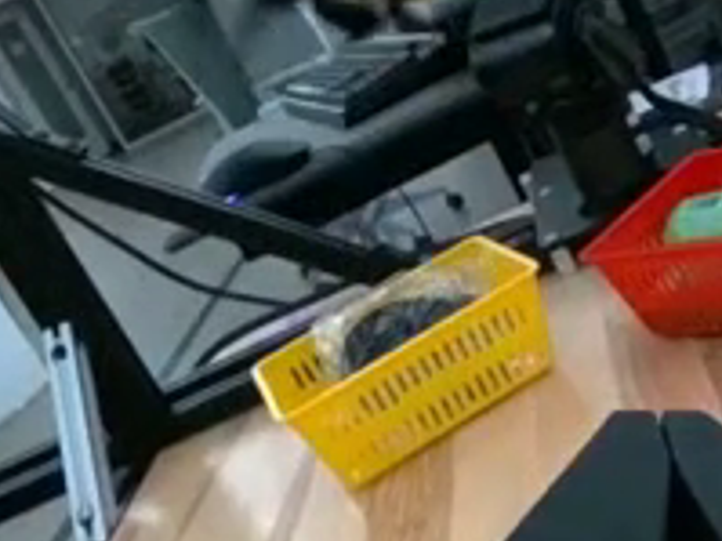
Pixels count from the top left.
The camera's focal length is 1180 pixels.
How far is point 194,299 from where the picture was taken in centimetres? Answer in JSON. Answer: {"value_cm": 91}
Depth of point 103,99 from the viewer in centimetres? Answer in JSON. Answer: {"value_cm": 438}
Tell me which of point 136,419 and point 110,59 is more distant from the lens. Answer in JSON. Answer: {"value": "point 110,59"}
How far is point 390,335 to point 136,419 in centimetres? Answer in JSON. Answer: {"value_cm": 23}
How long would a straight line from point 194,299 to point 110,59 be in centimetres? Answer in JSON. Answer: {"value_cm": 361}
